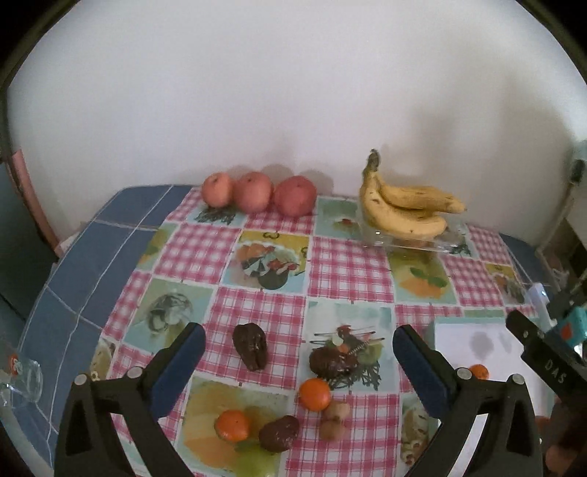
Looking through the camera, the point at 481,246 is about 15.1 inches away.
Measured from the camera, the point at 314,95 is 12.8 inches away.
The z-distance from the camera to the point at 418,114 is 12.2 inches.
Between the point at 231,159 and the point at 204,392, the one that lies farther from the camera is the point at 231,159.
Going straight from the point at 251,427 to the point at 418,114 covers 21.0 inches.
